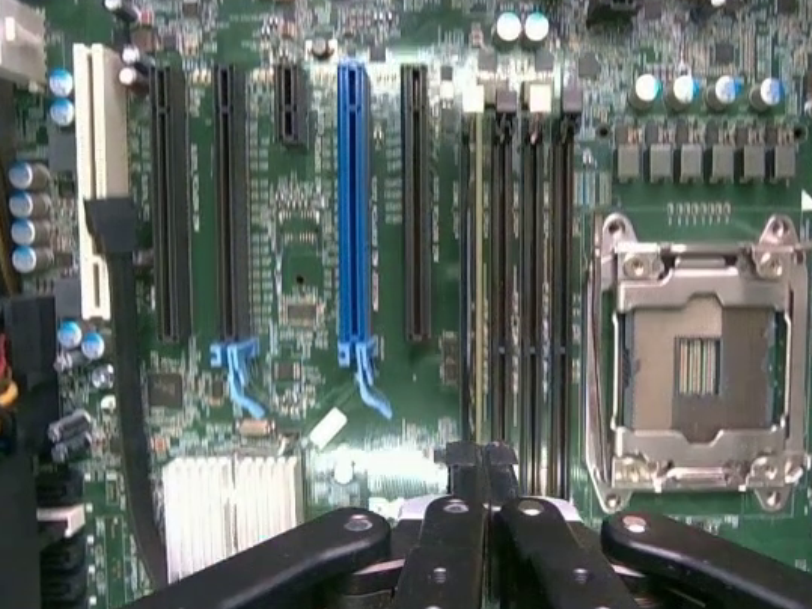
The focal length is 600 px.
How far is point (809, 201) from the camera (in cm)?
20.1
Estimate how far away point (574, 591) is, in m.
0.078
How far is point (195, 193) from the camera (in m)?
0.200
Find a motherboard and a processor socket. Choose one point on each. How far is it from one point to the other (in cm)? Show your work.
Motherboard: at (481, 189), depth ~ 19.9 cm
Processor socket: at (695, 389), depth ~ 20.2 cm
Offset in the image plane ~ 10.0 cm
Depth offset = 20.2 - 19.9 = 0.3 cm
Total distance = sqrt(offset in the image plane**2 + depth offset**2) = sqrt(10.0**2 + 0.3**2) = 10.0 cm
